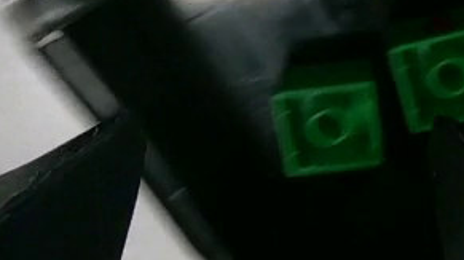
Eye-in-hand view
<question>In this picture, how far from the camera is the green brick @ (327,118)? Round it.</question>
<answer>0.21 meters</answer>
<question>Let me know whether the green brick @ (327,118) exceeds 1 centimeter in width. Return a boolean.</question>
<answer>true</answer>
